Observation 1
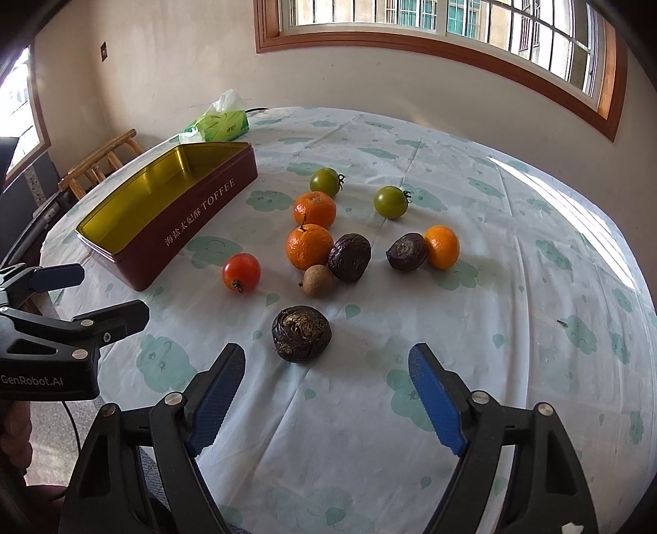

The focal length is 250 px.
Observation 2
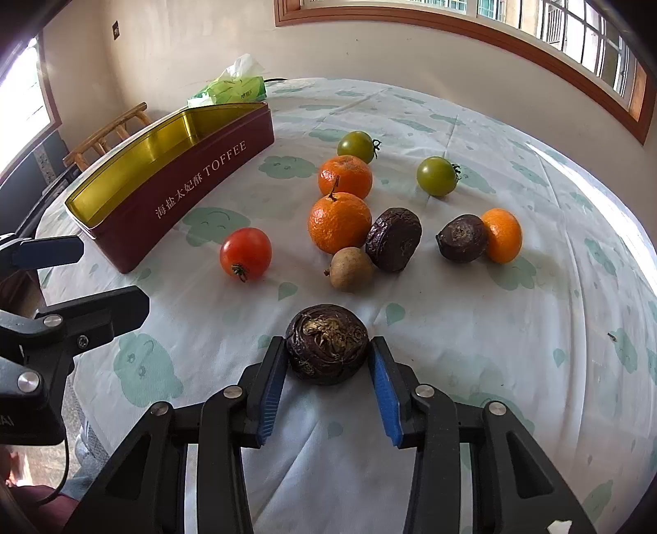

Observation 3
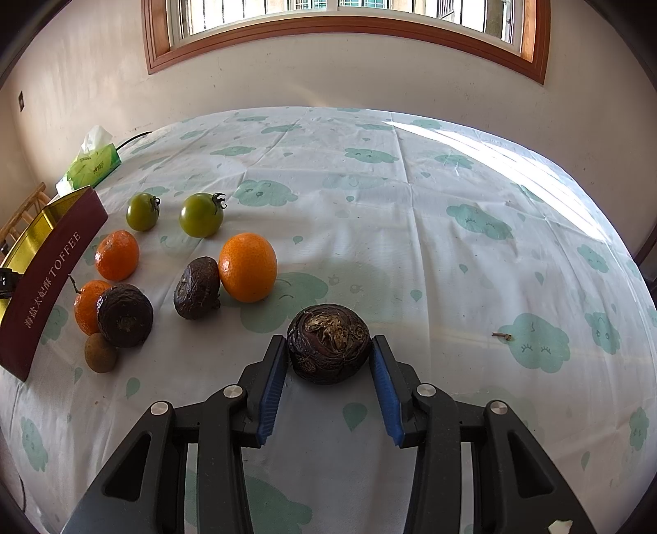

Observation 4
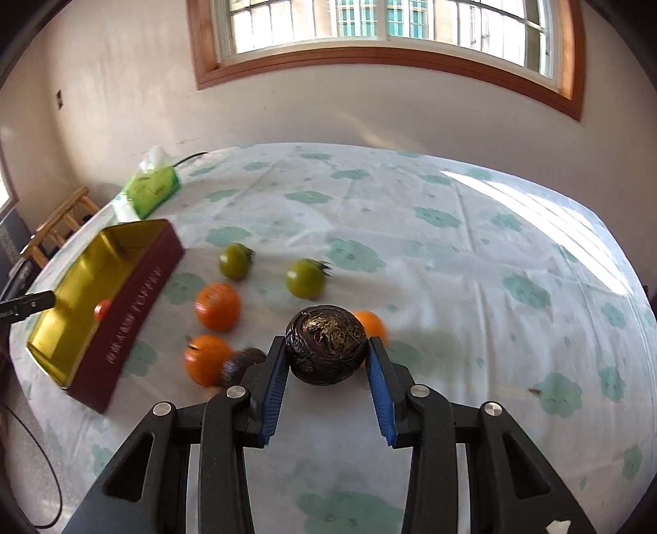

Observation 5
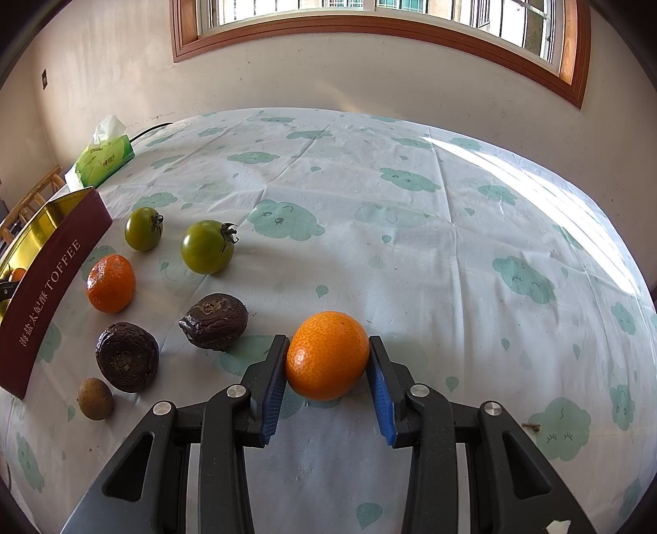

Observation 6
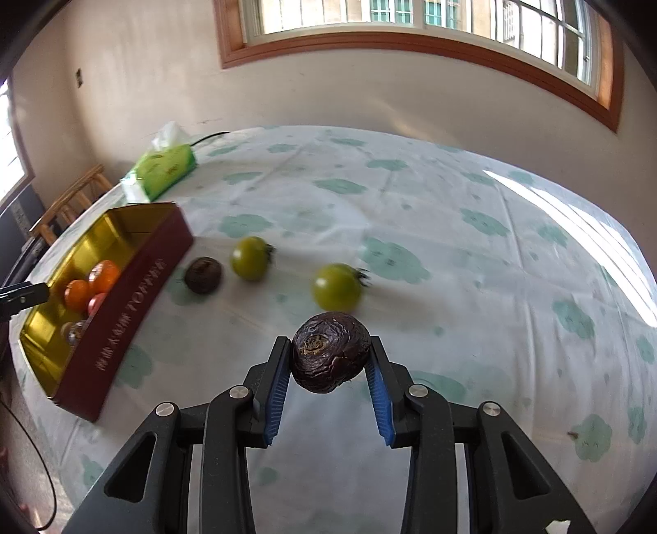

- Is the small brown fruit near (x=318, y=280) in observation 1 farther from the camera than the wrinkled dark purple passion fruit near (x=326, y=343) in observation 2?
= Yes.
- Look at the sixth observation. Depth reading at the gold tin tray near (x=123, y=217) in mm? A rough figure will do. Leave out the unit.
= 263
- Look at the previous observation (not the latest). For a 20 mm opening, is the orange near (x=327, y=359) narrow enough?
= No.
